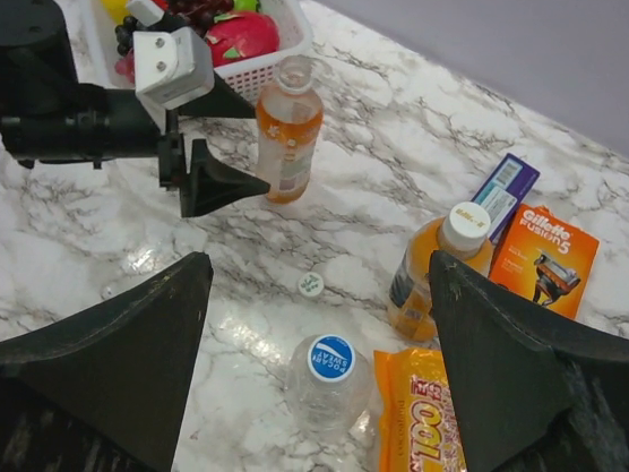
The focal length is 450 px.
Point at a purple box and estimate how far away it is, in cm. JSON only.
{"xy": [502, 186], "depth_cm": 53.8}
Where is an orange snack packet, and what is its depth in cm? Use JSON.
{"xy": [424, 415], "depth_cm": 37.7}
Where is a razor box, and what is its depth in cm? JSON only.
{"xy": [556, 262], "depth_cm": 50.9}
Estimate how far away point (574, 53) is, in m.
0.568
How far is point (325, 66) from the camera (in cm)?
68.2
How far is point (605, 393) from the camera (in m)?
0.051
